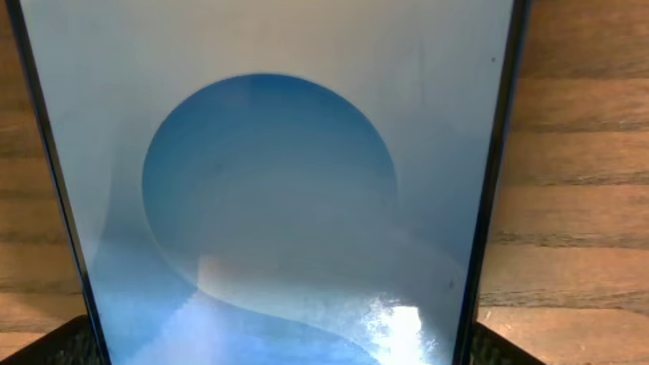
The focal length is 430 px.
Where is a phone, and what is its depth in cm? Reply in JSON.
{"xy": [271, 88], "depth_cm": 7.4}
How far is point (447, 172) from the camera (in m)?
0.079
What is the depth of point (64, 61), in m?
0.073
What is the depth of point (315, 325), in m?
0.093
